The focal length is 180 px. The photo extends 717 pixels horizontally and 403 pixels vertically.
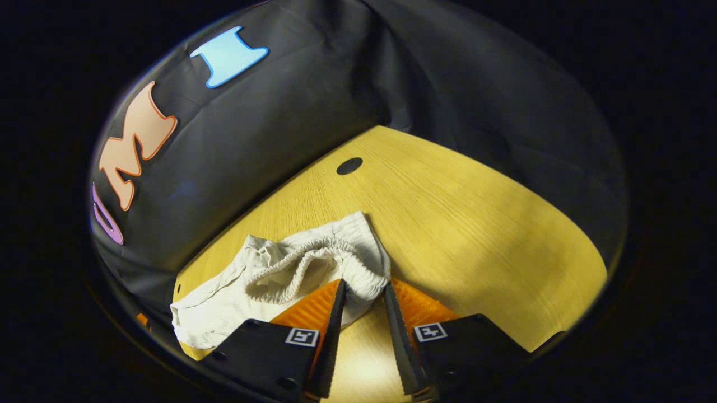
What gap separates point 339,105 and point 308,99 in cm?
7.6

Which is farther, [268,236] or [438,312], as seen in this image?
[268,236]

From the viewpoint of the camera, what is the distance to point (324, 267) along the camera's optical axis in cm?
16.6

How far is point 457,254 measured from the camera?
0.458 feet

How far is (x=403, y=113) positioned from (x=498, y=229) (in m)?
0.443

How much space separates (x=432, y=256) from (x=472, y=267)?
4.0 cm

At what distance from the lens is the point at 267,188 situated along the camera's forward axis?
424 millimetres

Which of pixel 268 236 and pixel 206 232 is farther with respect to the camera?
pixel 206 232

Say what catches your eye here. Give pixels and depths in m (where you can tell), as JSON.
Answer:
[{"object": "desk", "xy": [476, 224], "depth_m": 0.149}, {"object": "trousers", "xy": [224, 313]}, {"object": "elastic waistband", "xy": [319, 260]}]

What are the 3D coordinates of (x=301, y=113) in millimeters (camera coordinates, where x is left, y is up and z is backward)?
(128, 239, -341)

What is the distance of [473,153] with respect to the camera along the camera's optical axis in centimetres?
49.2

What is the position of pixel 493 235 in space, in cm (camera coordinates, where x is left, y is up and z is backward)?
(-12.6, -3.0, -13.1)

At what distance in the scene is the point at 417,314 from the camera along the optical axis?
83 mm

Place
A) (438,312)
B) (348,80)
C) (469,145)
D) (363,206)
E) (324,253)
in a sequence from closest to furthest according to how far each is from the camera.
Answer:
(438,312) → (324,253) → (363,206) → (348,80) → (469,145)

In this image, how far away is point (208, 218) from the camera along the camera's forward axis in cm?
38.0

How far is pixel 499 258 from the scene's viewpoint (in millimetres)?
114

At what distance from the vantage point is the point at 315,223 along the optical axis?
0.259 metres

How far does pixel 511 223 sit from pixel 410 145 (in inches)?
8.93
